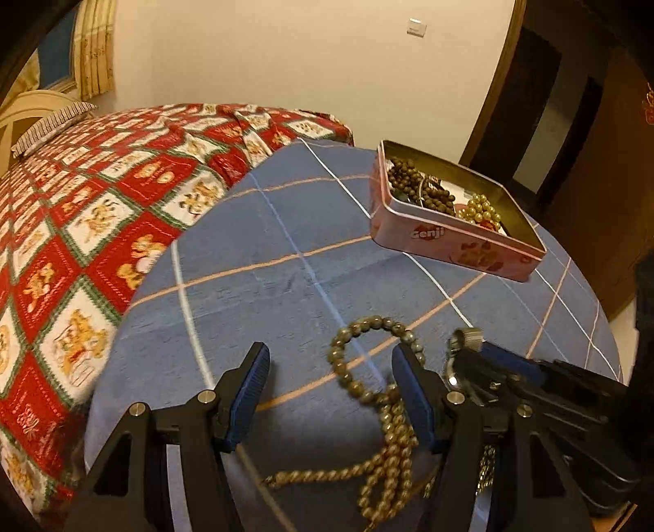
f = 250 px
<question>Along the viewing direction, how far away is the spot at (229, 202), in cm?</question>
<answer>20.8 centimetres</answer>
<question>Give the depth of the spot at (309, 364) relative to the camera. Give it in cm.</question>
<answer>13.7 centimetres</answer>
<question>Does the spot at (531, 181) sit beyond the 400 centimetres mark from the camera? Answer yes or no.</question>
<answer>No</answer>
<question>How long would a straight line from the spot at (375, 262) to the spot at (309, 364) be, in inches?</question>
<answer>4.0 inches</answer>
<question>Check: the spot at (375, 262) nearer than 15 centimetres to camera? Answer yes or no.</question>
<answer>No</answer>
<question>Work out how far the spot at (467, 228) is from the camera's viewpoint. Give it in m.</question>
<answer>0.189 metres</answer>
